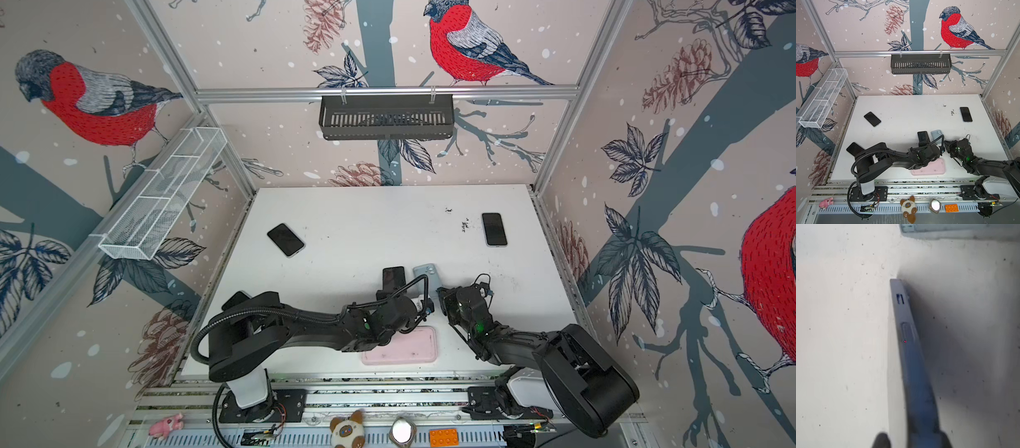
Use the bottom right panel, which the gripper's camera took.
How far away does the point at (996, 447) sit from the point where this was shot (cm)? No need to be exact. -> About 16 cm.
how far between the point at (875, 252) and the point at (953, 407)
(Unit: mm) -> About 120 mm.
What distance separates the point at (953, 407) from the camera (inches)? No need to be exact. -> About 7 in.
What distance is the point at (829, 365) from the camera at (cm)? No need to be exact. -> About 35 cm.
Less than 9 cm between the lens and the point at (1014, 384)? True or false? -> False.
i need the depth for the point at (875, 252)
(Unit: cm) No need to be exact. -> About 23 cm.
